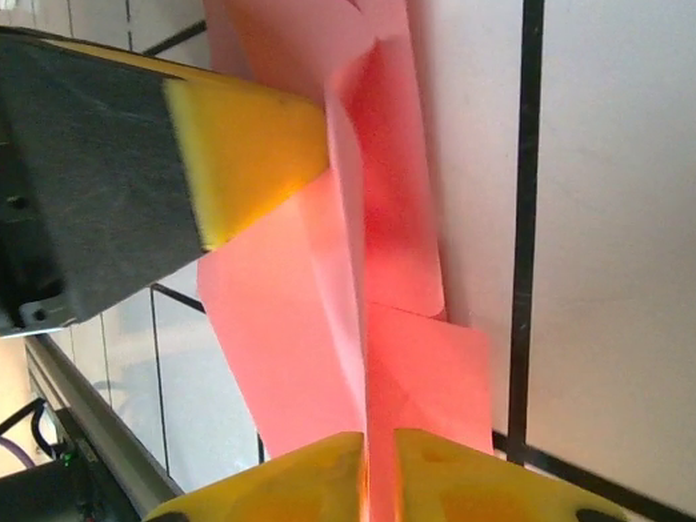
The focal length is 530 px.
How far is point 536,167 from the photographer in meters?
0.087

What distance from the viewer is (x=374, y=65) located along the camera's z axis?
0.110 metres

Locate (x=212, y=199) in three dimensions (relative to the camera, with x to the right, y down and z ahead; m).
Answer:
(-0.027, -0.013, 0.108)

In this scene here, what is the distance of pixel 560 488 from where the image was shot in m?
0.067

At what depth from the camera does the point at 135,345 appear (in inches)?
11.22

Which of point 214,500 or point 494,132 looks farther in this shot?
point 494,132

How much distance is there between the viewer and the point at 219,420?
0.682 ft

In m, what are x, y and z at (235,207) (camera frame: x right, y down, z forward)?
(-0.023, -0.011, 0.110)

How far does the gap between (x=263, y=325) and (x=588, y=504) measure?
0.111 metres

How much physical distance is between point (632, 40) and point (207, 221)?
81mm

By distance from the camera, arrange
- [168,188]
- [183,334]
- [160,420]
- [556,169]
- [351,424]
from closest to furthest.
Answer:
[556,169] → [168,188] → [351,424] → [183,334] → [160,420]

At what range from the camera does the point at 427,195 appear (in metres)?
0.106

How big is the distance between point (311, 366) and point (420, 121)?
0.242 feet

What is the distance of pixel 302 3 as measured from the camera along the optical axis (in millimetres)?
125

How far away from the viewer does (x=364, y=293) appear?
11.9 centimetres

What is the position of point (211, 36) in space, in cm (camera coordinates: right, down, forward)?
(-4.4, -7.2, 16.9)

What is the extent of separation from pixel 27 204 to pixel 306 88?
0.217 ft

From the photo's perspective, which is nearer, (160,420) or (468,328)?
(468,328)

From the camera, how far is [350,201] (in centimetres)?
11.7

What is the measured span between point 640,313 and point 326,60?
0.085m

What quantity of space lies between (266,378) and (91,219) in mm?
78

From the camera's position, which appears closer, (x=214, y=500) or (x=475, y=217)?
(x=214, y=500)

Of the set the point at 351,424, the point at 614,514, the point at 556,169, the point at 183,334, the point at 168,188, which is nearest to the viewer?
the point at 614,514
